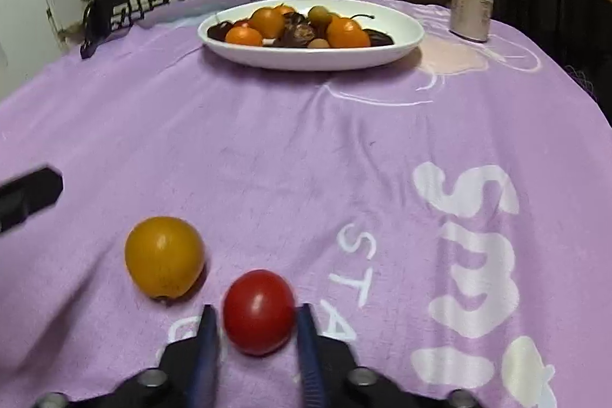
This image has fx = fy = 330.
1. 5.8 cm of clearance, enough for the red tomato?
Yes.
2. Which is at less depth: the worktop or the yellow-orange fruit?
The yellow-orange fruit.
3. Depth estimate for the red tomato, please. Report lengths in centimeters.
Roughly 11.6 cm.
